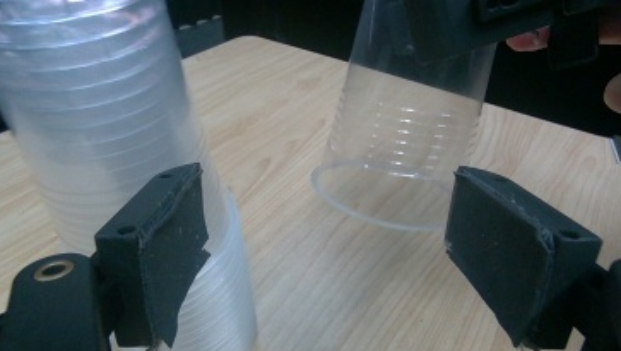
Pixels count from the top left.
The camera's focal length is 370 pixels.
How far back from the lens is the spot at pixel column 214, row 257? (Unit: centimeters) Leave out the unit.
14.1
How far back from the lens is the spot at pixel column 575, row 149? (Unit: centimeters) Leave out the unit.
35.2
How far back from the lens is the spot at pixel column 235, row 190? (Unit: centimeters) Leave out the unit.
30.4
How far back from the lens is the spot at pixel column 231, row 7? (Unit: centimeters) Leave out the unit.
145.2
